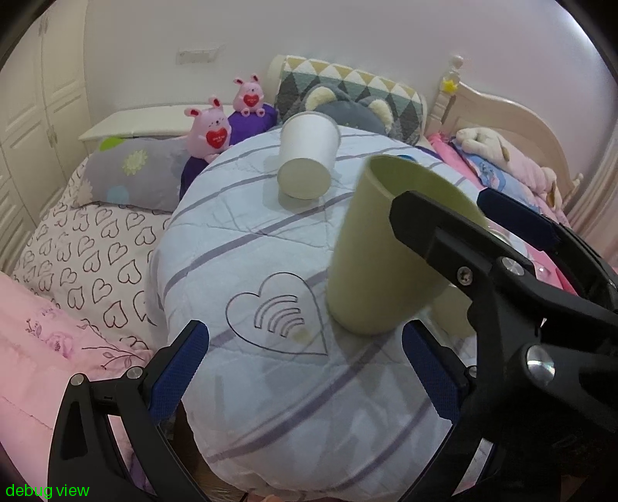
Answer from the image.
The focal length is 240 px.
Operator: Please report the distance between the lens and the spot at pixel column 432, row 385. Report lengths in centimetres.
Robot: 7.2 cm
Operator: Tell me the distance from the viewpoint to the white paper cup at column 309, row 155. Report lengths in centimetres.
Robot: 20.7 cm
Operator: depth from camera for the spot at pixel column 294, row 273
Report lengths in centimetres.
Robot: 18.2 cm
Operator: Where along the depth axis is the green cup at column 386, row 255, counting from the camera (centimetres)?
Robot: 10.2 cm
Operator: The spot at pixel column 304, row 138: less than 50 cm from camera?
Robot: Yes
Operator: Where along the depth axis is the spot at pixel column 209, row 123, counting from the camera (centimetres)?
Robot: 45.9 cm
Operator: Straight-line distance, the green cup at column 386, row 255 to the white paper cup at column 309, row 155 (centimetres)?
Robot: 14.4 cm
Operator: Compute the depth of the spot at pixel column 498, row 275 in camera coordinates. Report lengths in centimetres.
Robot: 4.3 cm
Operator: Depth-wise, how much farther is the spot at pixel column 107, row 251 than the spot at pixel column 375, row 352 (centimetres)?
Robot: 45.4 cm
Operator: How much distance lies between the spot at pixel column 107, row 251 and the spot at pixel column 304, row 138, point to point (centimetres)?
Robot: 78.0 cm
